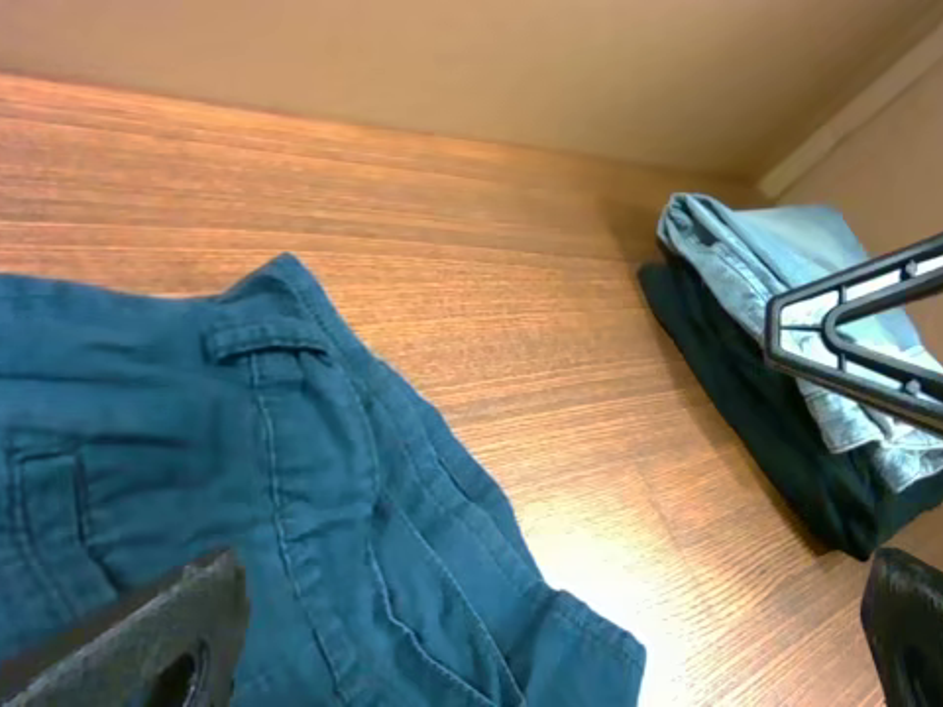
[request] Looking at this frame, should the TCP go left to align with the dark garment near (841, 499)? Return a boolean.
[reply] False
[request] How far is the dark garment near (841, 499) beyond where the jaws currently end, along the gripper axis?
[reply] I'd say 26.0 centimetres.
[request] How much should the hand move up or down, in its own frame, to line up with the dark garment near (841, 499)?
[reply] You'd move 19.5 centimetres down.
